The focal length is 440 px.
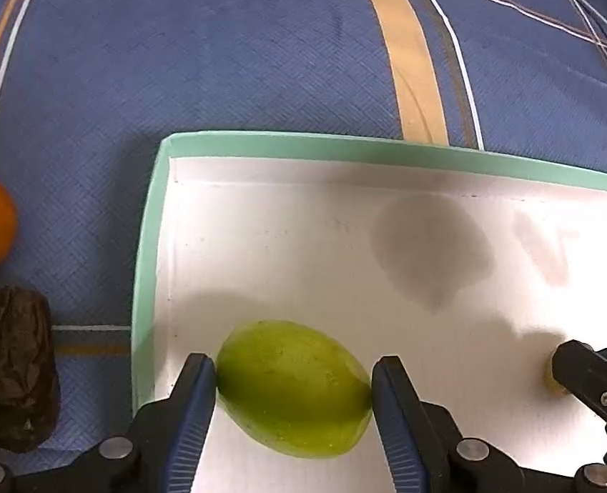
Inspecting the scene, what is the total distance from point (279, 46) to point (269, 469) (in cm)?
18.2

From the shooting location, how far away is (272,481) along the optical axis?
0.136 m

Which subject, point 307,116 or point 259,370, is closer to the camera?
point 259,370

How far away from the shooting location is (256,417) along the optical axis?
0.370 ft

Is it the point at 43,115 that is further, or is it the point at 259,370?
the point at 43,115

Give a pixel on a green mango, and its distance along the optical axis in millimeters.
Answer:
(292,397), 109 millimeters

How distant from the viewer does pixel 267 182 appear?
0.556 ft

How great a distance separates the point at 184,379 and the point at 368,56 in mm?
176

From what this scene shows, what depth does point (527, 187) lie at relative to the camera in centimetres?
19.4

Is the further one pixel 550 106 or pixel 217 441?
pixel 550 106

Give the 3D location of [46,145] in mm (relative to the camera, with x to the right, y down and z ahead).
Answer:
(-107, -42, 156)

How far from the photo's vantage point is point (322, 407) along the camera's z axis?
10.9cm

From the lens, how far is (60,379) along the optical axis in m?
0.133

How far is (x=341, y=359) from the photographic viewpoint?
0.386ft

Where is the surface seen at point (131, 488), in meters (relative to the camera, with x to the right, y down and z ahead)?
(-0.031, 0.044, 0.067)

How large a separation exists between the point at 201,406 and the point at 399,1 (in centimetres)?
23.9

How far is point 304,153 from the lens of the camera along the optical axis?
0.518 ft

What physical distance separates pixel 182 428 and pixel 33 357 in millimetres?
66
